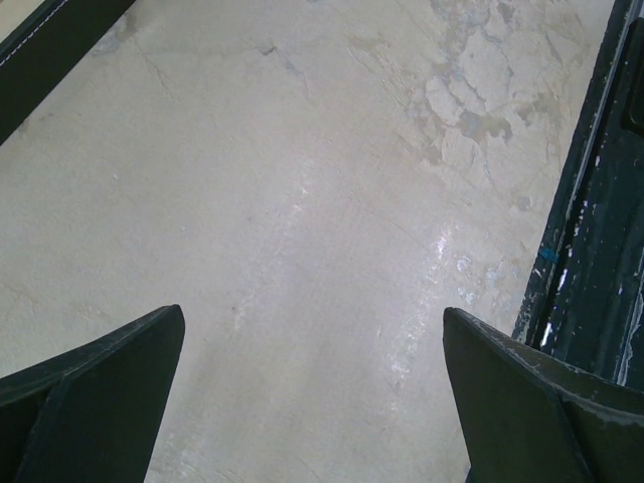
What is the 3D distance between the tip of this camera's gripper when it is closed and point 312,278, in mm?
152

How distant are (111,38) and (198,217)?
0.152m

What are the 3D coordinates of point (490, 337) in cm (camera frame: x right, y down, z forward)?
(4.3, 2.4, 10.9)

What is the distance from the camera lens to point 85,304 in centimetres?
27.3

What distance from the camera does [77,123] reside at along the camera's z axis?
30.1 centimetres

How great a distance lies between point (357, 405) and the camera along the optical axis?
28.3cm

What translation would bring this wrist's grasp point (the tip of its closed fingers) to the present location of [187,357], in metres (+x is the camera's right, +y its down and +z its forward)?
(-0.081, 0.048, 0.126)

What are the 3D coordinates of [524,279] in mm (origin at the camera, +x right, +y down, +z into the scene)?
(155, 29, 326)

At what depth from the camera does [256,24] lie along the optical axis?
0.344 meters

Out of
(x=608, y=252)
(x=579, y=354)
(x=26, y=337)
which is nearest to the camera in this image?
(x=26, y=337)

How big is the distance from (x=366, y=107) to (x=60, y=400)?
1.003ft

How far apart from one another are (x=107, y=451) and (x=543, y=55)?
0.436m

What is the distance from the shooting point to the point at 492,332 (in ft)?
0.374

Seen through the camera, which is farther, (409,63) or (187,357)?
(409,63)

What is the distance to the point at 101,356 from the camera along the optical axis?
0.319 ft

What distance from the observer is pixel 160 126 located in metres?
0.311

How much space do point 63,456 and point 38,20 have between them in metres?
0.278

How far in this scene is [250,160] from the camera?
1.033 feet

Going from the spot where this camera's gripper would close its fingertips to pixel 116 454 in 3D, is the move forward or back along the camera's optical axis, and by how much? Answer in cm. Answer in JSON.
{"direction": "back", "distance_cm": 4.6}

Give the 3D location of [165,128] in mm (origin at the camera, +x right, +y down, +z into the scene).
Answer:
(-111, -80, 310)

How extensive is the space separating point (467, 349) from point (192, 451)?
209 mm

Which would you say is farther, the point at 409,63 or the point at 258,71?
the point at 409,63

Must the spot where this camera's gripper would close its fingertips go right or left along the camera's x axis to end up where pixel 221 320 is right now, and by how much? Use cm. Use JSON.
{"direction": "left", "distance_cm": 6.1}

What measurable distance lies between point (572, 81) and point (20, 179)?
445 mm

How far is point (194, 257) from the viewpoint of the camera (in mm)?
291

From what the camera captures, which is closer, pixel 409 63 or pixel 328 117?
pixel 328 117

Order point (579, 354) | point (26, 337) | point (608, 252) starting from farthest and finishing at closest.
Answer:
point (608, 252)
point (579, 354)
point (26, 337)
